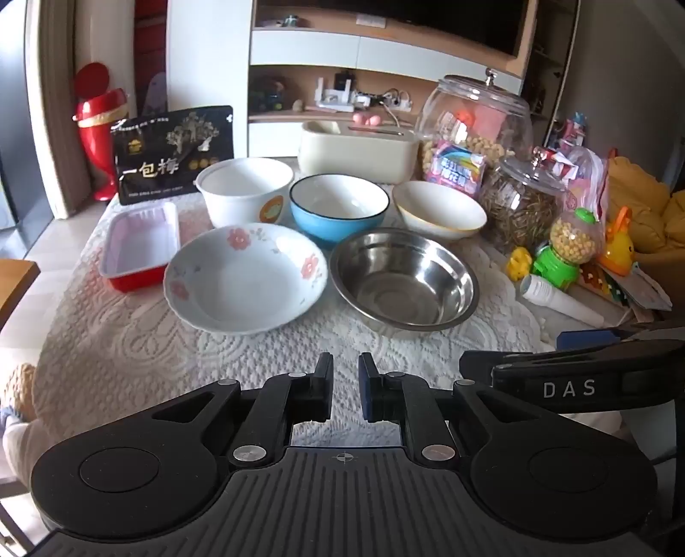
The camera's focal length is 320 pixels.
pixel (204, 153) depth estimate (inches) = 20.4
depth reading for pixel (171, 183) (inches) = 20.1
camera range to pixel (150, 321) (inches) = 12.6
